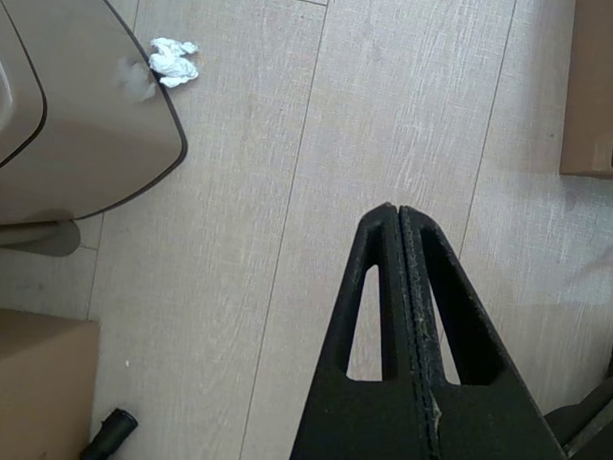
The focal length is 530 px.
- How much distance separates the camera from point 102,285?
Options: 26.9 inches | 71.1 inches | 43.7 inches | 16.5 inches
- 26.9 inches
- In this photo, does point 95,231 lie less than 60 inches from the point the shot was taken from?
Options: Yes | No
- Yes
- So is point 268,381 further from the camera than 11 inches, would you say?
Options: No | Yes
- Yes
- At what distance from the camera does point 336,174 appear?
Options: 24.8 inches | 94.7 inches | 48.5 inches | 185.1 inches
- 24.8 inches
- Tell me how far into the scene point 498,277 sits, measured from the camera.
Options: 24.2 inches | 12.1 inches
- 24.2 inches
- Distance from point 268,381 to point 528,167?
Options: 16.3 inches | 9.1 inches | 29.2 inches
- 16.3 inches
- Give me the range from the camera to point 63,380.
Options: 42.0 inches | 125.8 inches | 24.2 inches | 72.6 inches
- 24.2 inches
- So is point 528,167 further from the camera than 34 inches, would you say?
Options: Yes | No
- No
